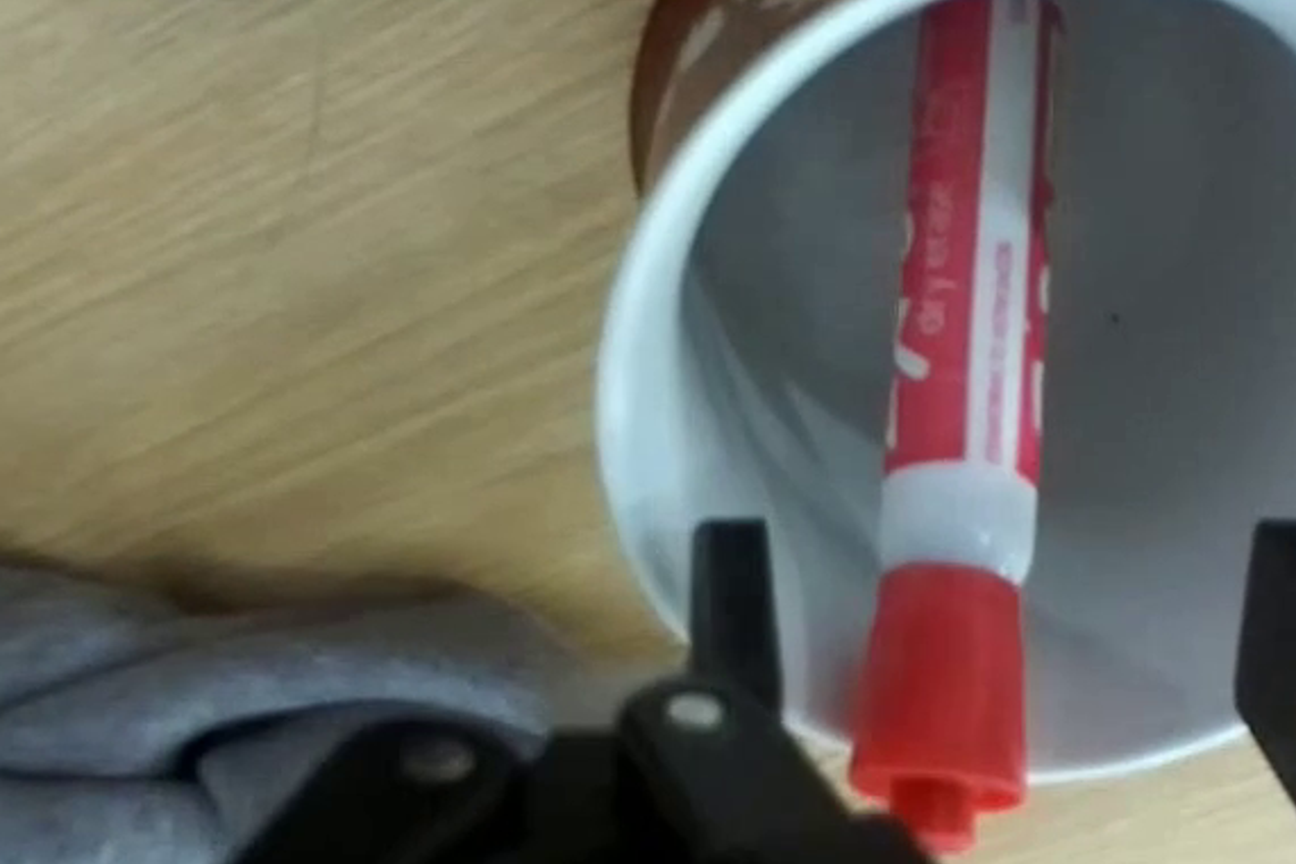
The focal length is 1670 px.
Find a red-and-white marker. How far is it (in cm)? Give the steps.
Position in the image: (936, 697)
Opposite edges: (891, 414), (1038, 421)
Apparent size = √((1038 - 891)² + (421 - 414)²) = 147 px
Real size ≈ 1.5 cm
Distance from the camera = focal length × real size / apparent size = 1670 × 1.5 / 147 = 17.0 cm
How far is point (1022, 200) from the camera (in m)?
0.181
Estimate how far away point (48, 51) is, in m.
0.230
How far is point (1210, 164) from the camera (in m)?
0.229
